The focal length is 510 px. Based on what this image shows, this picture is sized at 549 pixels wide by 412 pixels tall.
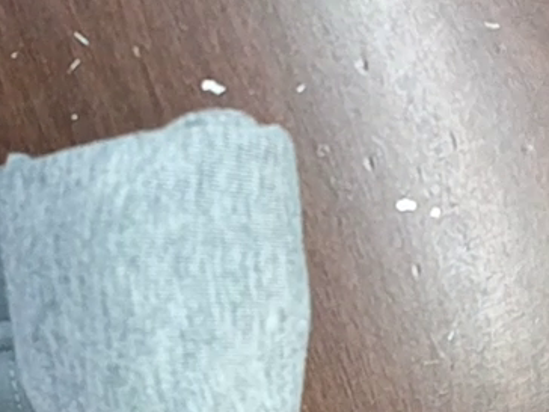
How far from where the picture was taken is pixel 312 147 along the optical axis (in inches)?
4.38

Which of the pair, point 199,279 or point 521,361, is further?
point 521,361

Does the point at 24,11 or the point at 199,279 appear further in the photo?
the point at 24,11

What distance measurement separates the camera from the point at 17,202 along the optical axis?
0.214 ft

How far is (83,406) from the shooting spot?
0.063 metres

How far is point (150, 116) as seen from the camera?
10.9 cm

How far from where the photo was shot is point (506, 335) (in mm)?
112

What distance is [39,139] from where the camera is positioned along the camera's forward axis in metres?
0.108

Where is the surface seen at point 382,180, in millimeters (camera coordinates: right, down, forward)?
(24, -6, 112)

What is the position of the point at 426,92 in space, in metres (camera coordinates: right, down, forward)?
(0.036, -0.026, 0.113)

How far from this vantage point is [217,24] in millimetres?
111

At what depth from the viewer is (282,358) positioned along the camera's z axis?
7.3 cm

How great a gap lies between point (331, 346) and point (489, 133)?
62mm

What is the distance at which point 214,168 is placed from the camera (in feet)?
0.232

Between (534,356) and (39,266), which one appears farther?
(534,356)

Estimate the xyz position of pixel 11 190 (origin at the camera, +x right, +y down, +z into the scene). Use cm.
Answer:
(-3.7, -0.2, 6.6)

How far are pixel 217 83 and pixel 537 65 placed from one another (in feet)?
0.265

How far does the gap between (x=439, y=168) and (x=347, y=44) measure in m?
0.035

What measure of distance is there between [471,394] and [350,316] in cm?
3.7

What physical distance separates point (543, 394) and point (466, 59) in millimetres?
85

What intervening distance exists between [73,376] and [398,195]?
0.078 m
